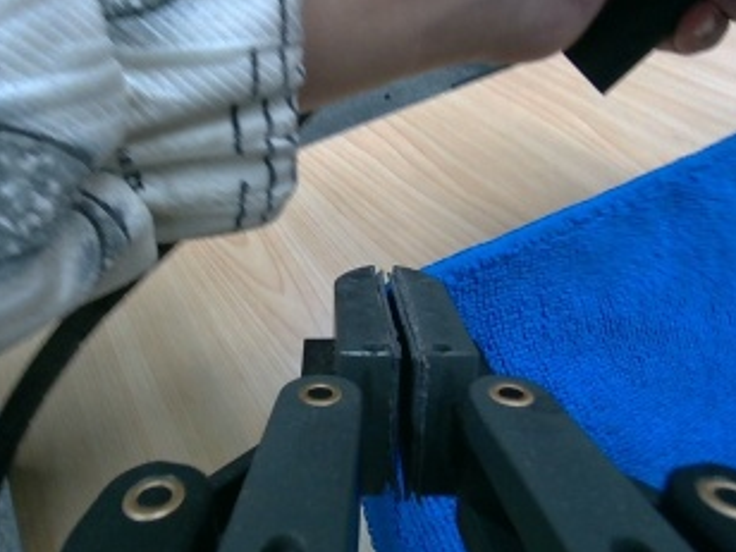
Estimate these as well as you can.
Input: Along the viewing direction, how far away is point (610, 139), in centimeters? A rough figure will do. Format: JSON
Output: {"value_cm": 33}
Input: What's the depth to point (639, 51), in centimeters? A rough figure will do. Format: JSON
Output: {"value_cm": 18}
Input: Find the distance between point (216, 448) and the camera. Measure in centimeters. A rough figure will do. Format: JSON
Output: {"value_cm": 19}
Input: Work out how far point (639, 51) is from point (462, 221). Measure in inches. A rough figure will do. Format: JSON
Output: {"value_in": 5}
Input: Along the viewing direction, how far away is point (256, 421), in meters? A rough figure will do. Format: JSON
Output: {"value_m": 0.20}
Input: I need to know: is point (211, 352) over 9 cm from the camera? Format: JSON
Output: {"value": true}
